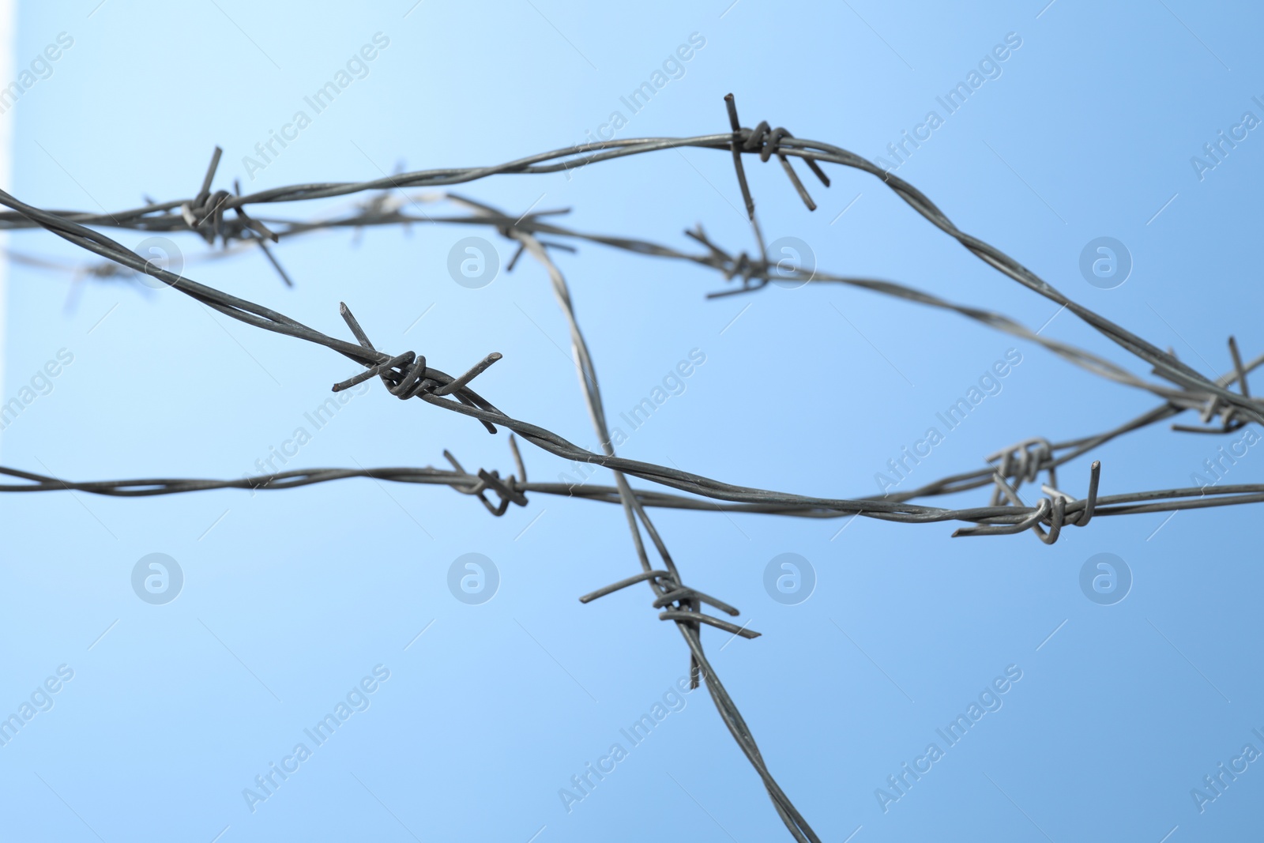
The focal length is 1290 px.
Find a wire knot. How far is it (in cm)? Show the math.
Position in the image: (678, 602)
Edges: (585, 594), (758, 634)
Span in the image = √((758 − 585)² + (634 − 594)²) = 178 px
Physical span ≈ 3.8 cm
Distance = focal length × physical span / span in the image = 1290 × 3.8 / 178 = 27.5 cm
